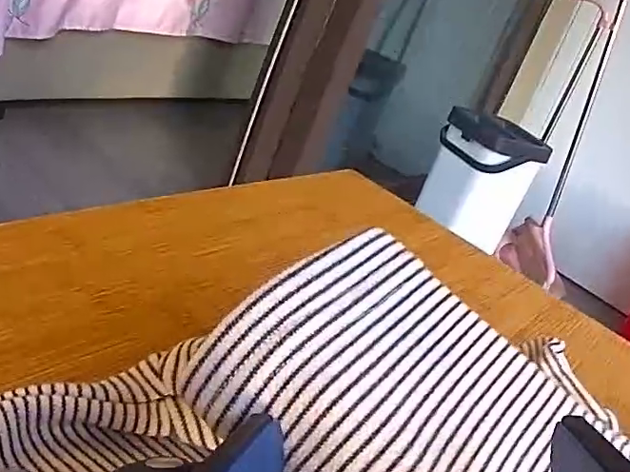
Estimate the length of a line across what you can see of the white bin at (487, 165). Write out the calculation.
Actual span: about 23.1 cm
Edges: (437, 154), (523, 199)
Apparent span = sqrt((523 - 437)^2 + (199 - 154)^2) = 97 px
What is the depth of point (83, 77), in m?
1.510
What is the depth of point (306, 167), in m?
1.406
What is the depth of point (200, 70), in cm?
182.1
